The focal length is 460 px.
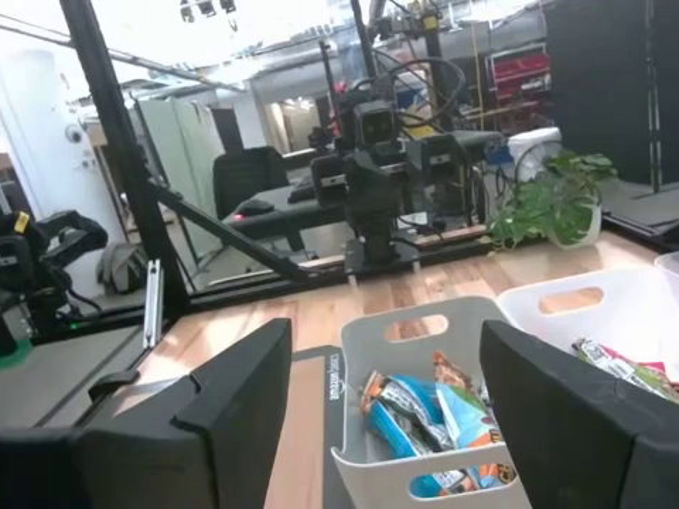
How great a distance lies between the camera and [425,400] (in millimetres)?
364

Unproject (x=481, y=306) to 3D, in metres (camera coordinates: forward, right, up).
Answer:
(0.414, 0.129, -0.047)

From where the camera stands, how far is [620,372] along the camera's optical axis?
31.1 centimetres

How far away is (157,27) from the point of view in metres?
4.00

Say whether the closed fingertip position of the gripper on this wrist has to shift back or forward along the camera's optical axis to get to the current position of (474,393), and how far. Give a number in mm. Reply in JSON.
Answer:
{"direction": "forward", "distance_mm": 233}

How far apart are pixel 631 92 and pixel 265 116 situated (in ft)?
10.01

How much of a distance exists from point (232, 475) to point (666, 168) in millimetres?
4449

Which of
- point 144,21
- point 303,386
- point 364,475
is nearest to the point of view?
point 364,475

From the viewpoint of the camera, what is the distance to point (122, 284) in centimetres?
367.4

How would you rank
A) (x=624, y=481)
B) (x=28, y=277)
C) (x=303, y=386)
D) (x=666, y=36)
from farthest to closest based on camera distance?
(x=666, y=36) > (x=28, y=277) > (x=303, y=386) > (x=624, y=481)

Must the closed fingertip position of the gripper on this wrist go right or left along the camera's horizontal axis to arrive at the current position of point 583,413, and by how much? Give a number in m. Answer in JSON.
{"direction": "right", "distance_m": 0.026}

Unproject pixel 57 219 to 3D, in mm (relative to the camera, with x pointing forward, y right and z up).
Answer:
(854, -529, 65)

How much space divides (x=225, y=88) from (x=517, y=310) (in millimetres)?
4233

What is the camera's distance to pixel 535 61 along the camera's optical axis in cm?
387.2

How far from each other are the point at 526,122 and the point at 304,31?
2095 mm

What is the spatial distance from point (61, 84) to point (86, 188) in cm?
87.5

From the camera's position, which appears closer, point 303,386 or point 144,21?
point 303,386

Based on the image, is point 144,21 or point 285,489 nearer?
point 285,489

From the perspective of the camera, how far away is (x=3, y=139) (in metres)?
3.44

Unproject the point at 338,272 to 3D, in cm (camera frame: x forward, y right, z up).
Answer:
(77.8, -0.1, -3.0)

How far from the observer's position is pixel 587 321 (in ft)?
1.36

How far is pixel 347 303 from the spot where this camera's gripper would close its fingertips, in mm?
586

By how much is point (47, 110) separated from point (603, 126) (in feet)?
14.91

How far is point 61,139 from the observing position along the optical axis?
3.74 meters

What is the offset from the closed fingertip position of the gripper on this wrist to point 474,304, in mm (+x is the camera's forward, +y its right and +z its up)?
(310, 113, -27)

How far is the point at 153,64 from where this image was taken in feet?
13.27

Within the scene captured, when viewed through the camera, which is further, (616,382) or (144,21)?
(144,21)
